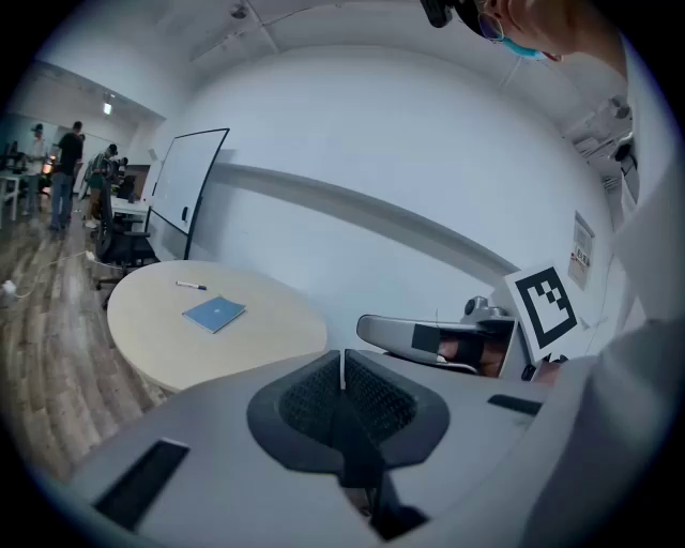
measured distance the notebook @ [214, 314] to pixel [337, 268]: 80.4 centimeters
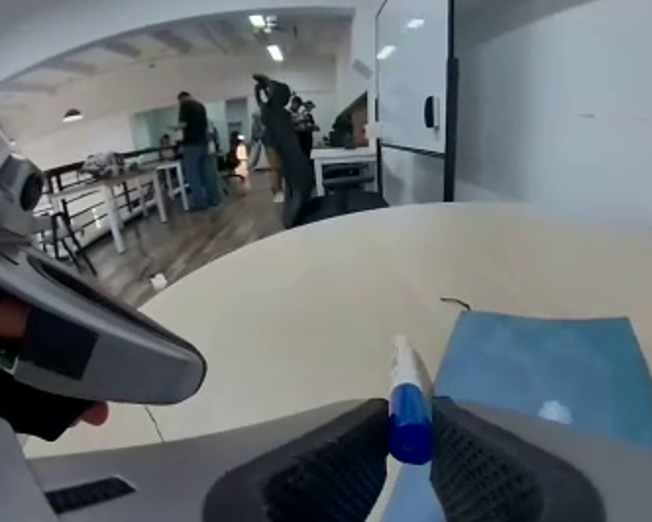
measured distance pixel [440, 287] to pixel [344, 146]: 288.3 centimeters
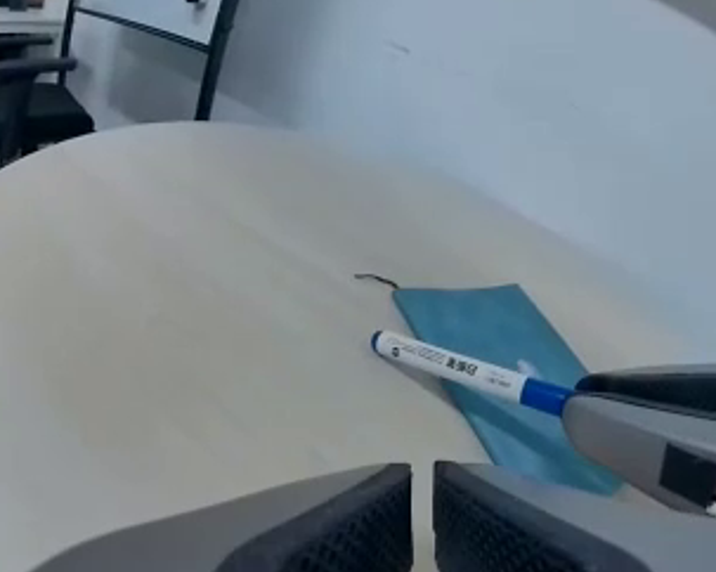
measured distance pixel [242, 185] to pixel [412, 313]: 25.7 centimeters
